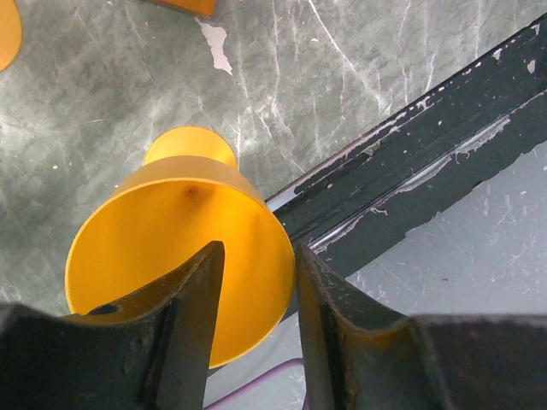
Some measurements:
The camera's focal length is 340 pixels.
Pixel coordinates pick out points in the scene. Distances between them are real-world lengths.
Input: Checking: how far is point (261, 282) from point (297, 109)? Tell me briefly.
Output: As the crow flies, point (261, 282) to point (297, 109) is 168 mm.
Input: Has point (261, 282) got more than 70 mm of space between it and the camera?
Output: yes
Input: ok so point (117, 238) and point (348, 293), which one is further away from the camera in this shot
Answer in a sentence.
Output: Looking at point (117, 238) and point (348, 293), the one further back is point (117, 238).
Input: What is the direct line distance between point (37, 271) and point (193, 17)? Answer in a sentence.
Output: The actual distance between point (37, 271) and point (193, 17) is close to 236 mm.
